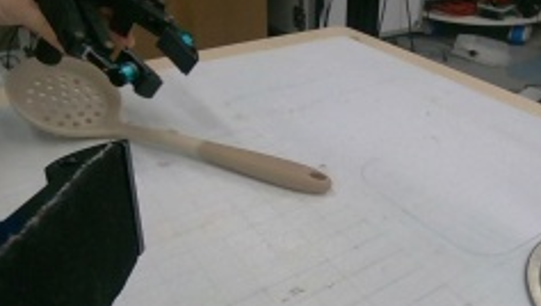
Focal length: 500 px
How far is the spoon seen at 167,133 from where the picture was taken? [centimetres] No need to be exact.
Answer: 46
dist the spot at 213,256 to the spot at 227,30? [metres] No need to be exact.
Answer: 1.97
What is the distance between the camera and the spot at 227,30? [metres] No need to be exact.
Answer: 2.20
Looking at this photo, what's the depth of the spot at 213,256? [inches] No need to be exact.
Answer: 13
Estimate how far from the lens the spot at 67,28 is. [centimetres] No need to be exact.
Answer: 39
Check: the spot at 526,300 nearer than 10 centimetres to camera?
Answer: no
